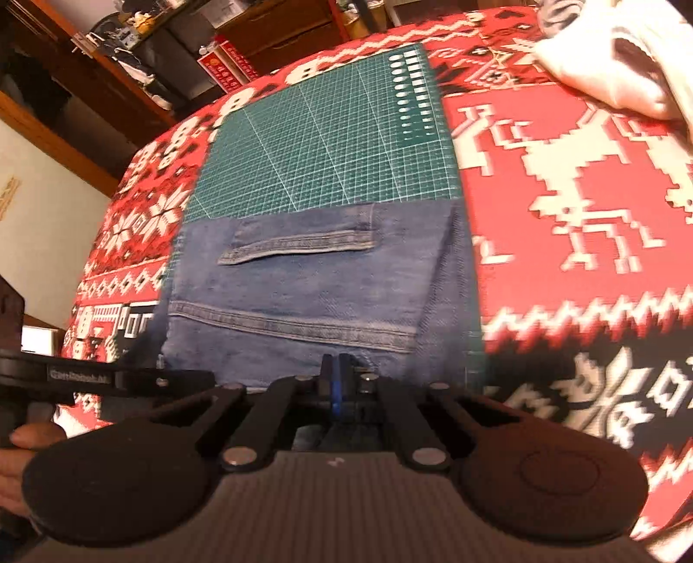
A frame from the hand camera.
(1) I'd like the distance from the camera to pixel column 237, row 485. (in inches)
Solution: 1.8 in
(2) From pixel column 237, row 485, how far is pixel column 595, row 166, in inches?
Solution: 10.1 in
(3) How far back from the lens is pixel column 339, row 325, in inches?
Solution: 6.6 in
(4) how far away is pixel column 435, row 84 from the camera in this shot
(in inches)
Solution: 10.0 in
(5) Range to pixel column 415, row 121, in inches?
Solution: 9.6 in
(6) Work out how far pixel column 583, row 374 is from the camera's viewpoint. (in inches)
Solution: 4.9 in
